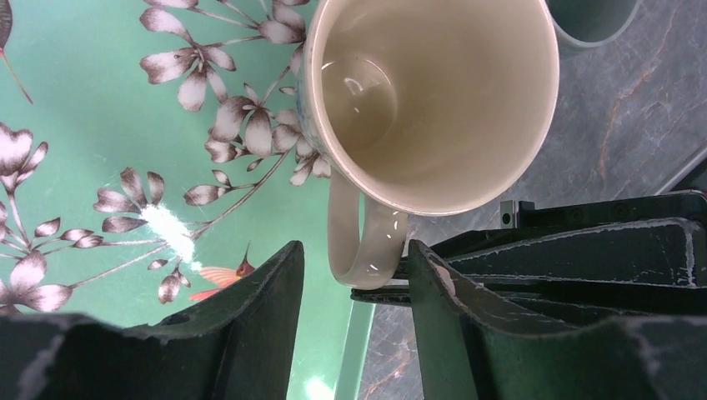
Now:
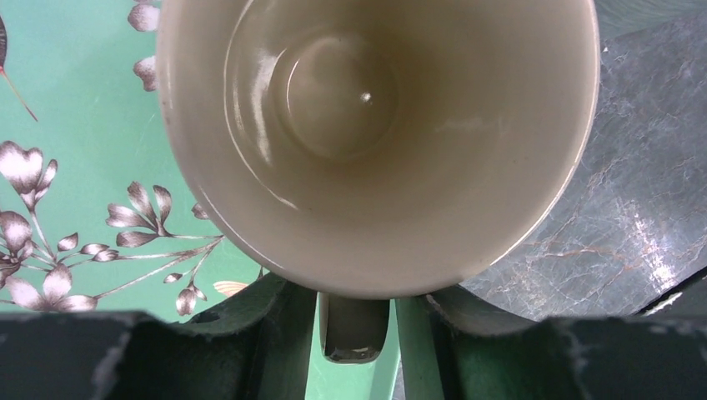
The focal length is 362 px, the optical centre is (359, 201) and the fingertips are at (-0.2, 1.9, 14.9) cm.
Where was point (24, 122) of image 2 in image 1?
[17, 103]
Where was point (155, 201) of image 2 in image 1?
[148, 187]
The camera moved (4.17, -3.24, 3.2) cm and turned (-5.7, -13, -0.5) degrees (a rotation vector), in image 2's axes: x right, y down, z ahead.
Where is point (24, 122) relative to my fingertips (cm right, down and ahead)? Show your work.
Match in image 1: (17, 103)
Lens distortion: small
Corrected for the turn = (17, 103) rotated by (5.7, 13, 0.5) degrees = (141, 80)
Shift in x = 141 - 24 = 117 px
Pixels from centre = 141 - 359 = -218 px
Depth = (focal length * move right - pixels from centre * move ahead) / shift = (362 * 4.17 - (-218) * 3.2) / 117 = (1509.54 - (-697.6)) / 117 = 2207.14 / 117 = 18.9 cm
Right of the camera: about -17.7 cm
Down from the camera: about -4.2 cm
Offset = (right, down, depth) - fingertips = (-17.7, -4.2, 18.9) - (-0.2, 1.9, 14.9) = (-17.5, -6.1, 4.0) cm
Between the fingers? no
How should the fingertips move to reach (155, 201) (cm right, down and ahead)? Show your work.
Match in image 1: (148, 187)
Lens distortion: small
Corrected for the turn = (148, 187) rotated by (5.7, 13, 0.5) degrees = (246, 152)
Shift in x = 246 - 155 = 91 px
Pixels from centre = 246 - 359 = -113 px
Depth = (focal length * move right - pixels from centre * move ahead) / shift = (362 * 4.17 - (-113) * 3.2) / 91 = (1509.54 - (-361.6)) / 91 = 1871.14 / 91 = 20.6 cm
Right of the camera = (x - centre x) * depth / focal length = (155 - 359) * 20.6 / 362 = -11.6 cm
Down from the camera = (y - centre y) * depth / focal length = (201 - 201) * 20.6 / 362 = 0.0 cm
Offset = (right, down, depth) - fingertips = (-11.6, 0.0, 20.6) - (-0.2, 1.9, 14.9) = (-11.4, -1.9, 5.7) cm
Between the fingers? no
